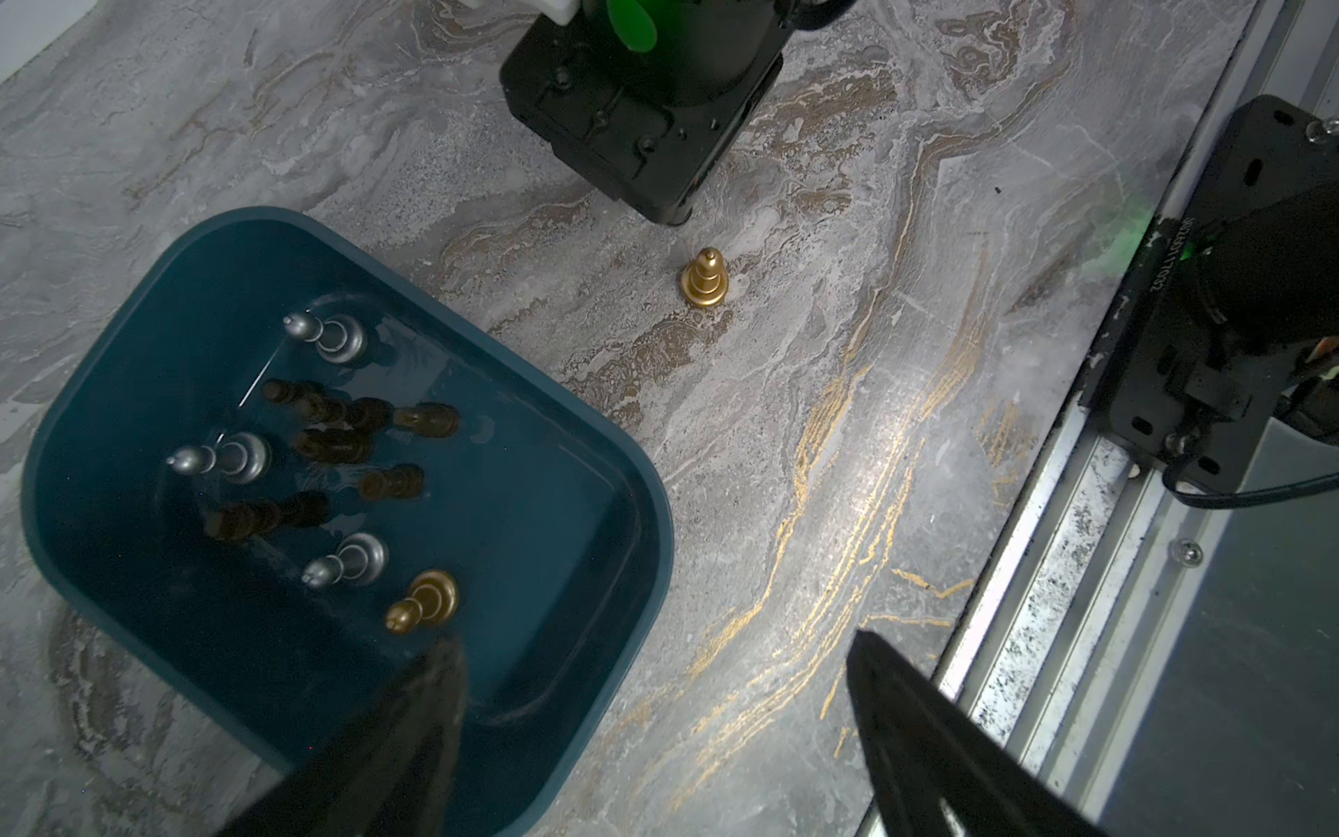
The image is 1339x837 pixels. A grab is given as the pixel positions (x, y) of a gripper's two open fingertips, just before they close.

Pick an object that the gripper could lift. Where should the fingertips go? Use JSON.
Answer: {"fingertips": [[403, 441], [406, 521]]}

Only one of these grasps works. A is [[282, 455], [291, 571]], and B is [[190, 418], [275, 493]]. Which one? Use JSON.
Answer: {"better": "A", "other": "finger_hits_object"}

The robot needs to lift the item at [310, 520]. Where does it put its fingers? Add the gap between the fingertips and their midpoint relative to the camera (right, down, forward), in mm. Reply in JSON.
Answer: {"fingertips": [[282, 472], [286, 554]], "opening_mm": 36, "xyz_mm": [-175, 51, 218]}

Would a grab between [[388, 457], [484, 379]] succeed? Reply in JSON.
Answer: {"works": false, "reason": "blocked"}

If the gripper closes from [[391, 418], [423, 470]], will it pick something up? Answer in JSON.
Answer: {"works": false, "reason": "slips"}

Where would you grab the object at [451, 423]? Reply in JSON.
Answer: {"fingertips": [[407, 400], [467, 442]]}

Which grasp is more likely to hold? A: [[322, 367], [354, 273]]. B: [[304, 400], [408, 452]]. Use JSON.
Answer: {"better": "B", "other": "misses"}

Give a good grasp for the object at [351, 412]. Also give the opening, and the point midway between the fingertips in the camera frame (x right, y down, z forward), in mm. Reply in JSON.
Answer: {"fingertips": [[338, 478], [366, 379]], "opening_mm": 48, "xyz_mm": [-154, 15, 235]}

